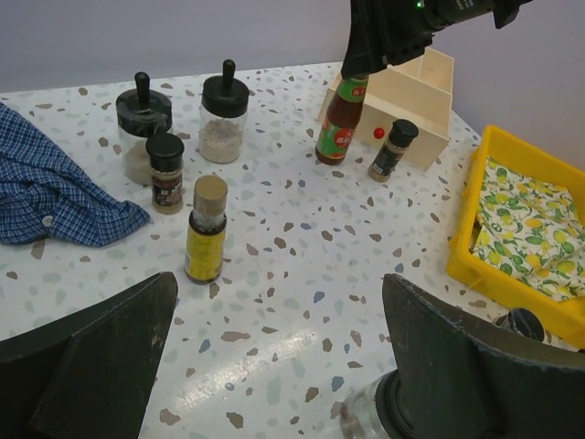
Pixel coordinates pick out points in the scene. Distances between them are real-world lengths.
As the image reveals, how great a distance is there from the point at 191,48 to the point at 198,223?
44.8 cm

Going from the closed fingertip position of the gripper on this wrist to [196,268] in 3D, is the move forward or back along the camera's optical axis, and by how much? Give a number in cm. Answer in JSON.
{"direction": "forward", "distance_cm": 23.9}

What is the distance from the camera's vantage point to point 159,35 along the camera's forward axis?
0.588 m

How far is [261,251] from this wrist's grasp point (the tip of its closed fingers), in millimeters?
321

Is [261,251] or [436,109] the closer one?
[261,251]

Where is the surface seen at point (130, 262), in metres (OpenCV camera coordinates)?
(-0.195, 0.047, 0.411)

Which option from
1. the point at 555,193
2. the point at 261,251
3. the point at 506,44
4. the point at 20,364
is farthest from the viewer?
the point at 506,44

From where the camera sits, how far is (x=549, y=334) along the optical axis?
50.5 cm

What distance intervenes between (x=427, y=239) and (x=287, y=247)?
0.752ft

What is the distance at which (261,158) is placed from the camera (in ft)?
1.862

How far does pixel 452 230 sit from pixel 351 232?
18.5cm

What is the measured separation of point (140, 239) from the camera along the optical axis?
17.00 inches

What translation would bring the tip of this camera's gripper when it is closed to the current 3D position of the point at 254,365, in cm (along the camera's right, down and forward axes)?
(-3.9, 12.8, 23.2)

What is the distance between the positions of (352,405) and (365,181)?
0.355 m

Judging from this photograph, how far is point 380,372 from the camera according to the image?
41.0cm

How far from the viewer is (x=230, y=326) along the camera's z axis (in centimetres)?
39.8

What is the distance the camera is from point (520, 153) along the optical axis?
27.35 inches

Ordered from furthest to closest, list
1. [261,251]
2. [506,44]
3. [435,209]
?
[506,44] → [435,209] → [261,251]

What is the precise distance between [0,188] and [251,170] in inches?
11.89

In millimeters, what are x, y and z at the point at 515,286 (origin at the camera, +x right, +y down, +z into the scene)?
(282, 83, 459)

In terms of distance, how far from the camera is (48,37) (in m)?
0.509

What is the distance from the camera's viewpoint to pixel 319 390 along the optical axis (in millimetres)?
381

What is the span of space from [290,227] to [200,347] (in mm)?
200

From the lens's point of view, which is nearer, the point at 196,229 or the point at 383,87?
the point at 196,229

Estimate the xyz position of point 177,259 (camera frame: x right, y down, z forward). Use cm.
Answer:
(-14.5, 4.4, 42.9)

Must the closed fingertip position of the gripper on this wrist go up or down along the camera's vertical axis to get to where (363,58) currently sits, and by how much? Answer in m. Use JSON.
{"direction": "up", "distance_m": 0.222}

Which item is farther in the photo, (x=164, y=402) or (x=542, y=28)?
(x=542, y=28)
